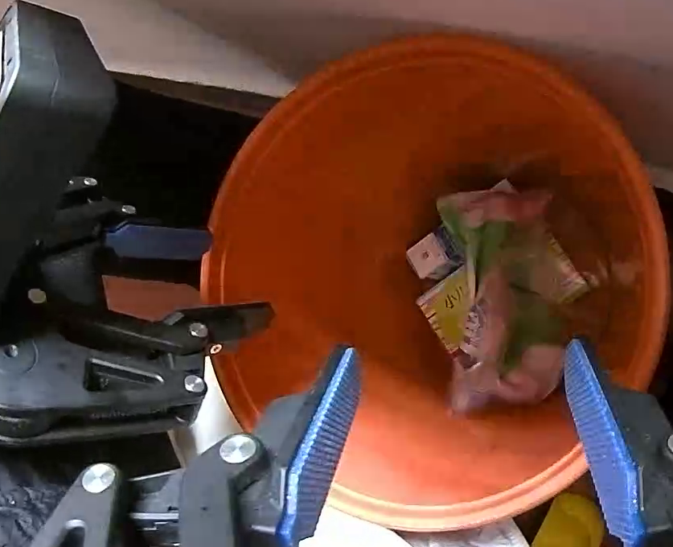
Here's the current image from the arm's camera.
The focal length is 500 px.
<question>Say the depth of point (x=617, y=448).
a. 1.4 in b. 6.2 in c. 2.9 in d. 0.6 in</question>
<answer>c</answer>
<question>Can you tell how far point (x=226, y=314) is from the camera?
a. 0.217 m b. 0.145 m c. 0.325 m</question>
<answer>a</answer>
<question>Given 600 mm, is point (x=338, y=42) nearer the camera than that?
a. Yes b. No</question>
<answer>a</answer>
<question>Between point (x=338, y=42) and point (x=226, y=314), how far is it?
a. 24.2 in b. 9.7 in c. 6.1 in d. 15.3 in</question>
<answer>c</answer>
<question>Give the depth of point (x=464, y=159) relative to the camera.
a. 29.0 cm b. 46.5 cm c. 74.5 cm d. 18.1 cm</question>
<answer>a</answer>
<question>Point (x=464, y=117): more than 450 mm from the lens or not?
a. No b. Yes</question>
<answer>a</answer>
